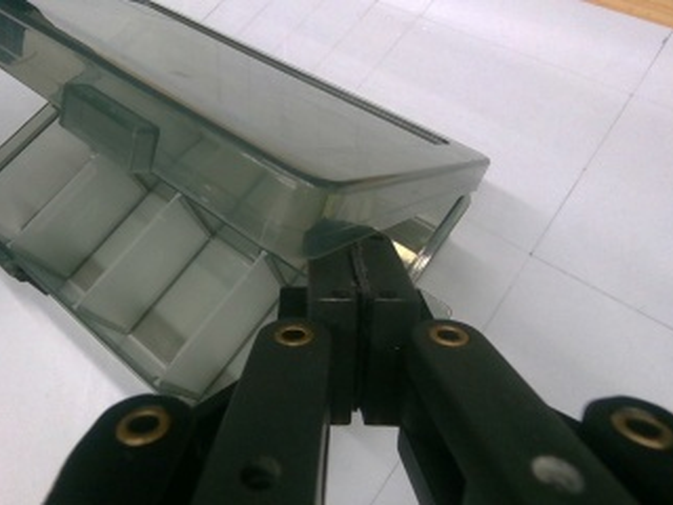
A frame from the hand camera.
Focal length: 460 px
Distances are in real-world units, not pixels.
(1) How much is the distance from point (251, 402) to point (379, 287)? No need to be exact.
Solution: 3 cm
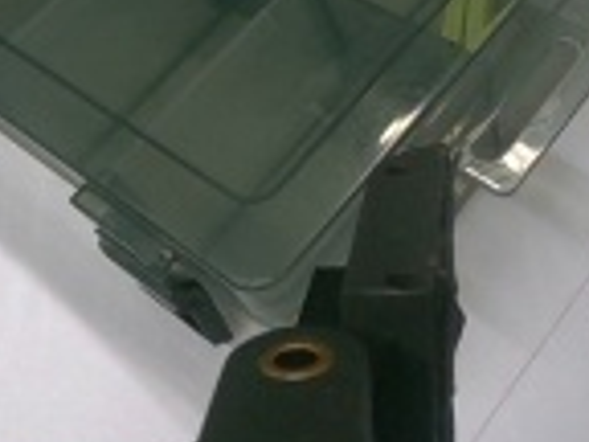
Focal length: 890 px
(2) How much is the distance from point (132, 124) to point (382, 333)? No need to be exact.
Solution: 12 cm
